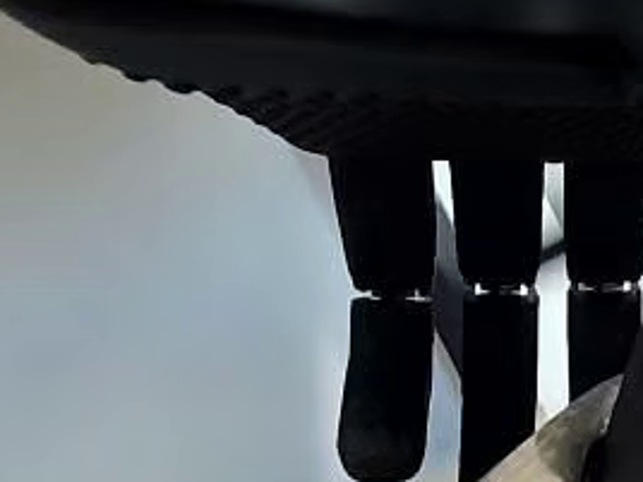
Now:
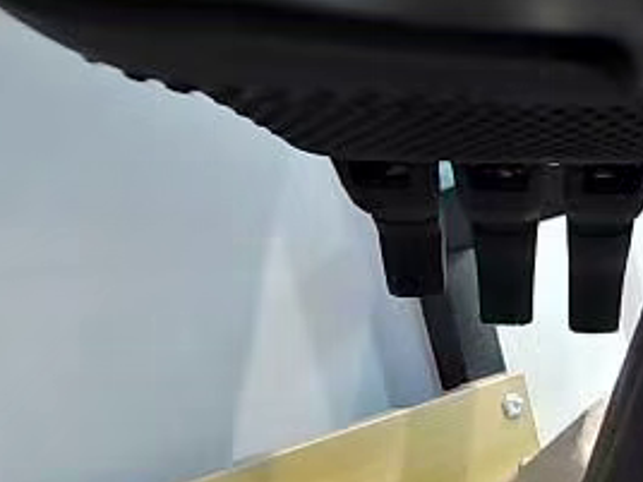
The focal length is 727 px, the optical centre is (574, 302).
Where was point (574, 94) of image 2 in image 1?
on the gripper
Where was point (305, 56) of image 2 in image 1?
on the gripper
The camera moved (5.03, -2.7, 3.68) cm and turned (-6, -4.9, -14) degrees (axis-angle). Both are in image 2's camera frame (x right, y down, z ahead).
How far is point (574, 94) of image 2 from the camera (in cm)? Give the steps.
Same point in image 1: it moves with the camera, so can't triangulate
Depth ≈ 6.6 cm
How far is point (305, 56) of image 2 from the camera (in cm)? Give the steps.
Same point in image 1: it moves with the camera, so can't triangulate
Depth ≈ 6.1 cm
